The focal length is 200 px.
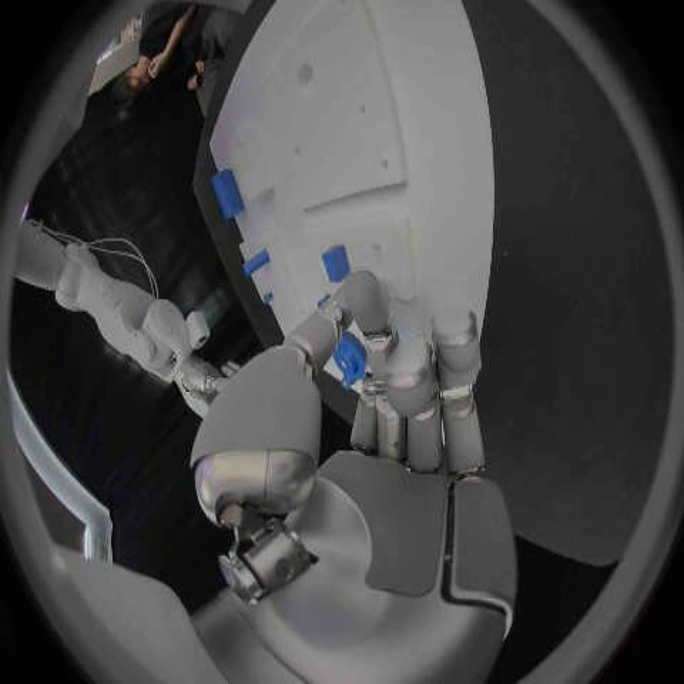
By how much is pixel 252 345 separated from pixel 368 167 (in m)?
1.565

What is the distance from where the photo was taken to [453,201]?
98 mm

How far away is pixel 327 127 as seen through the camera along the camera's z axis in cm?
11.0

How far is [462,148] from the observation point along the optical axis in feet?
0.255

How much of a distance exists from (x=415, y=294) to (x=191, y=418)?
1.703 meters

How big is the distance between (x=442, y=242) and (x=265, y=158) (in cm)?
19.2

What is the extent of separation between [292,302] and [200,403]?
240 mm

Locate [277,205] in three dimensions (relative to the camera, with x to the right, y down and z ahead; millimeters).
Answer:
(-81, -130, 205)

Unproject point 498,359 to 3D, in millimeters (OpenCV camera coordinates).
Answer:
(127, 12, 133)

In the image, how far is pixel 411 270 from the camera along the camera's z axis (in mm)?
135

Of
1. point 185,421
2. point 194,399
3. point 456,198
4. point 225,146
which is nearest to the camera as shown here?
point 456,198

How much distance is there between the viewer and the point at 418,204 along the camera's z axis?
114 mm

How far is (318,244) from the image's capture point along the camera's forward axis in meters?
0.190

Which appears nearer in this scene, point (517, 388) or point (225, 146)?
point (517, 388)

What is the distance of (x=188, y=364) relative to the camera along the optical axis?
290 mm

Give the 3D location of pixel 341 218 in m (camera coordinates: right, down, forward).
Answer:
(-0.003, -0.087, 0.159)

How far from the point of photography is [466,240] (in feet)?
0.347

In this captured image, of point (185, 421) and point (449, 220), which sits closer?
point (449, 220)

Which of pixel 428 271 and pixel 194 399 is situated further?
pixel 194 399

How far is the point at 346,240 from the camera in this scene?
0.513 ft

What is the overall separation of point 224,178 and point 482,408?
1.330 ft

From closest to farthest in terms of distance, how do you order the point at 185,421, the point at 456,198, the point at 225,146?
the point at 456,198 < the point at 225,146 < the point at 185,421

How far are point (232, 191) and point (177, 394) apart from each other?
1.609 metres
